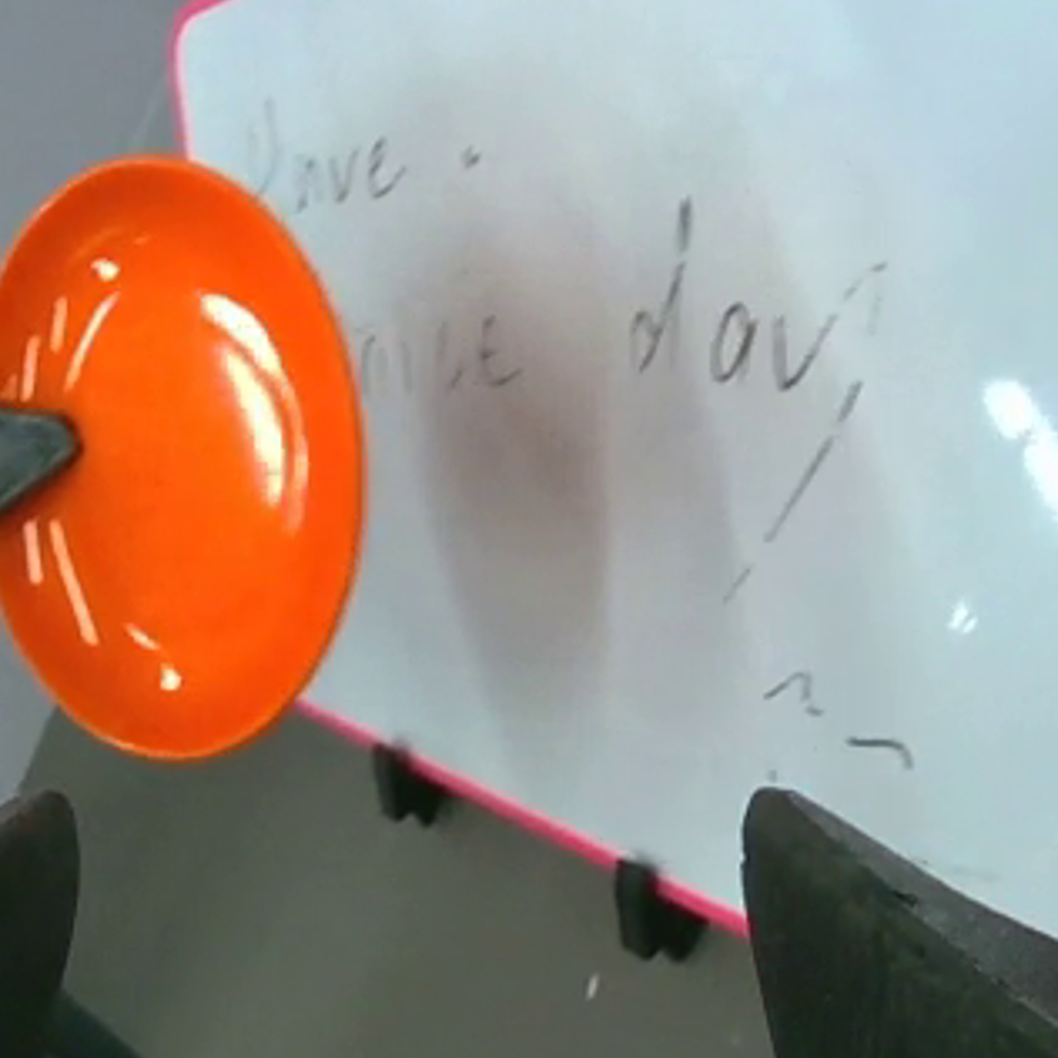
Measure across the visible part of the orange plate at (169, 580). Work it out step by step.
Physical size ~ 14.6 cm
Edges: (150, 157), (186, 755)
Apparent size = sqrt((186 - 150)**2 + (755 - 157)**2) = 599 px
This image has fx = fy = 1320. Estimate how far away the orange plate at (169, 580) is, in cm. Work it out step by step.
Depth = focal length * physical size / apparent size = 1320 * 14.6 / 599 = 32.2 cm
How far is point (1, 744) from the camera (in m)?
0.926
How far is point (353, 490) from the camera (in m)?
0.297
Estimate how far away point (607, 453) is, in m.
0.371
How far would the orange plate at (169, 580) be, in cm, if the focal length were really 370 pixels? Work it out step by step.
Depth = focal length * physical size / apparent size = 370 * 14.6 / 599 = 9.0 cm
